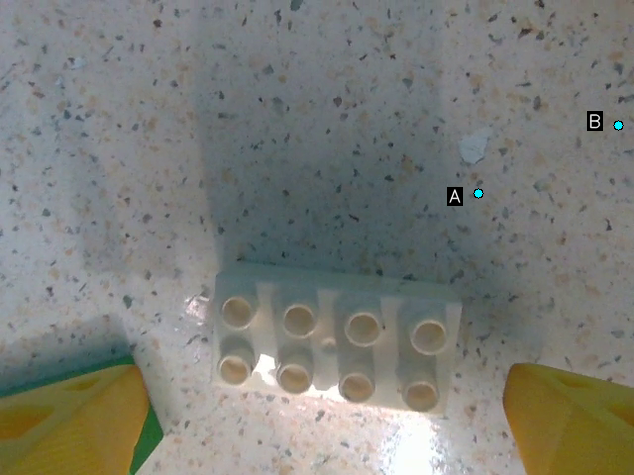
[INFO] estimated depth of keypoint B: 10.2 centimetres
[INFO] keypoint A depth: 10.9 centimetres
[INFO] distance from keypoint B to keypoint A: 4.0 centimetres
